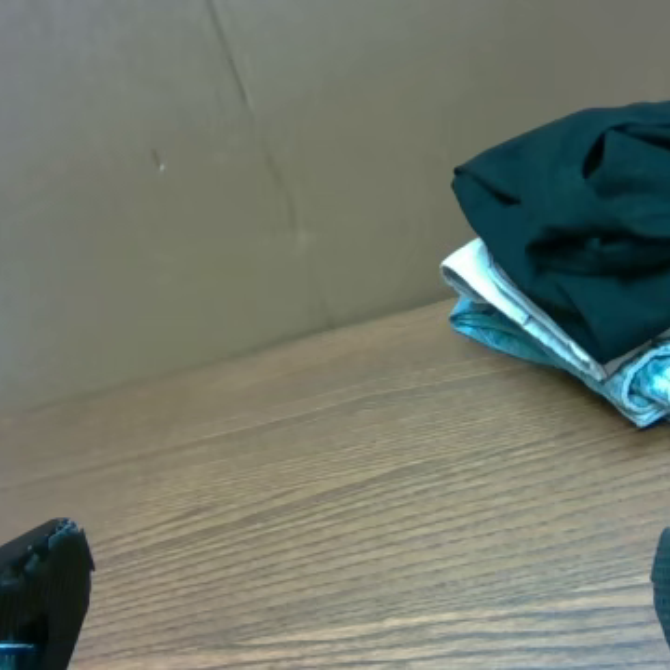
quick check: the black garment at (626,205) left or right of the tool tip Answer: Right
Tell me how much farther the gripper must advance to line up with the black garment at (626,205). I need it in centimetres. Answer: 26.2 centimeters
